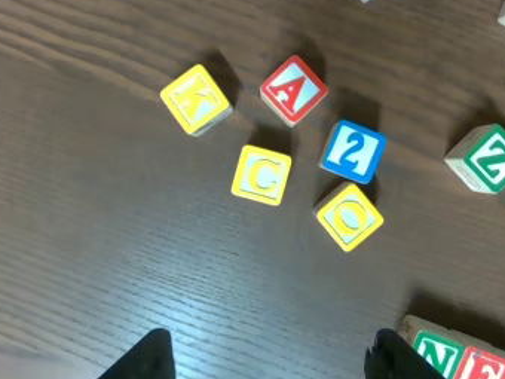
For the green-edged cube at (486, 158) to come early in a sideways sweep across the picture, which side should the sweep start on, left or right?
right

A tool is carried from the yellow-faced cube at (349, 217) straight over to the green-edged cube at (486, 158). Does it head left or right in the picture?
right

